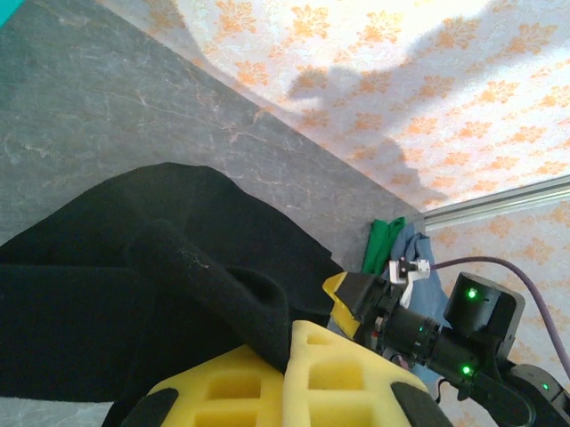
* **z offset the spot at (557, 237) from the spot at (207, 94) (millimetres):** 199
